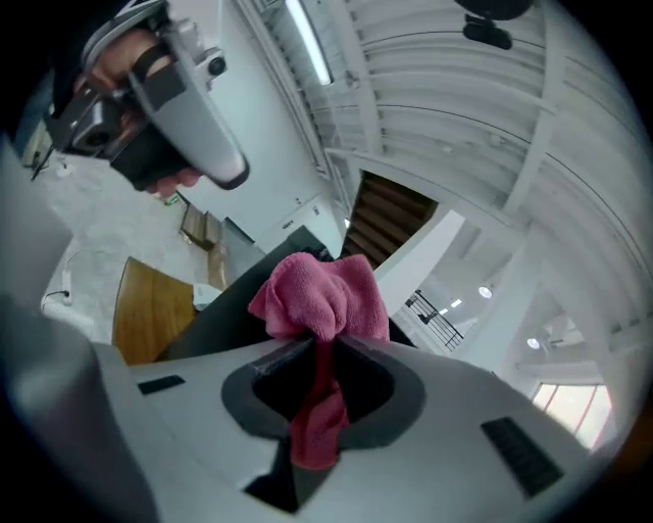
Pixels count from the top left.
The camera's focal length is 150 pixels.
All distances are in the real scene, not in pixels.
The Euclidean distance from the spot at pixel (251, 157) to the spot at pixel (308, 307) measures 10.7 ft.
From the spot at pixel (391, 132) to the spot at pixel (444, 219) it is 4.1 ft.
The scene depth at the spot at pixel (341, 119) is 6.2 ft.
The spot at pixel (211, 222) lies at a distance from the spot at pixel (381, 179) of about 9.8 ft.
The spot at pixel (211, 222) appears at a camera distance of 7.8 ft.
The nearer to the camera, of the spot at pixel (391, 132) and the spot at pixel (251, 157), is the spot at pixel (391, 132).
